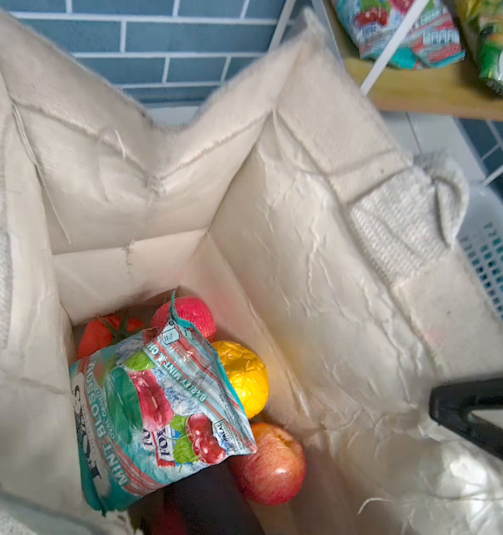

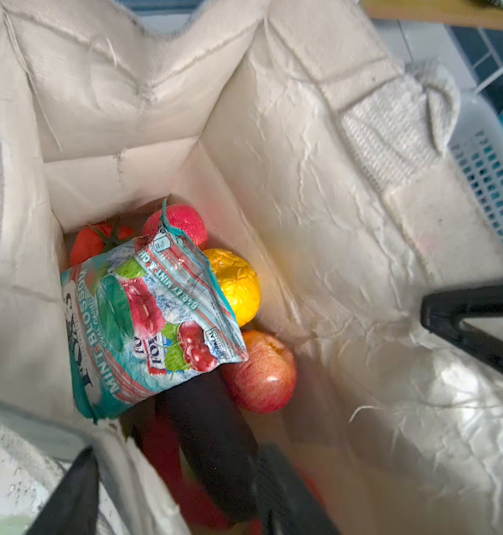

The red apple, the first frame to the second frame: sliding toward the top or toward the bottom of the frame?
Toward the top.
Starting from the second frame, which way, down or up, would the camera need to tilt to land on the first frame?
Up.
